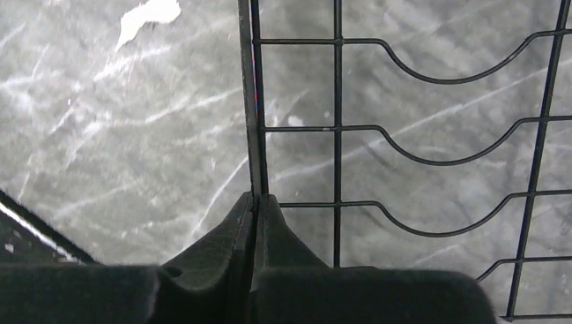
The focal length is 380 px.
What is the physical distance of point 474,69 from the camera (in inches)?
7.13

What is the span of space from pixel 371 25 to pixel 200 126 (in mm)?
93

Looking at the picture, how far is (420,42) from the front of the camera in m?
0.18

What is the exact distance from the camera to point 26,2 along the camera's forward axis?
163 millimetres

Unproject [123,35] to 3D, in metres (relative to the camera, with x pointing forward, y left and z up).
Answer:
(0.170, 0.074, 0.057)

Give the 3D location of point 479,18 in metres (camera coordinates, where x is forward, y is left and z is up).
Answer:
(0.173, -0.087, 0.065)

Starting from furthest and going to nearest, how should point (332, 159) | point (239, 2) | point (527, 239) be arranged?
point (527, 239) → point (332, 159) → point (239, 2)

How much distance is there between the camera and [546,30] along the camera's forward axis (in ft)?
0.58

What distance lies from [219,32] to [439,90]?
0.11m

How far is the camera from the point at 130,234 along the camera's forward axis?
206 mm

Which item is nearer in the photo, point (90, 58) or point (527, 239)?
point (90, 58)

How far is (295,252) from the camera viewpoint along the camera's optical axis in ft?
0.29

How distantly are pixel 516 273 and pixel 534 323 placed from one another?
0.05 m

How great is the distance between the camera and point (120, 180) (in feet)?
0.64

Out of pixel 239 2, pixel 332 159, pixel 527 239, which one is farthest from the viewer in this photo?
pixel 527 239

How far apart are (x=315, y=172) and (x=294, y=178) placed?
0.01 meters

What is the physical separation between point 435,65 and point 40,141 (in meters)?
0.20

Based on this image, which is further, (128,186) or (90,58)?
(128,186)

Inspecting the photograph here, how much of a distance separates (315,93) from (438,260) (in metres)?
0.12

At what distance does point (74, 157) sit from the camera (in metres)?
0.19

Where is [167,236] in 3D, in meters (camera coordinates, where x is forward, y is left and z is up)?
(0.207, 0.064, -0.040)

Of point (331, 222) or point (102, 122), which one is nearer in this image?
point (102, 122)

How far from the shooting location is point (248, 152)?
19.1cm
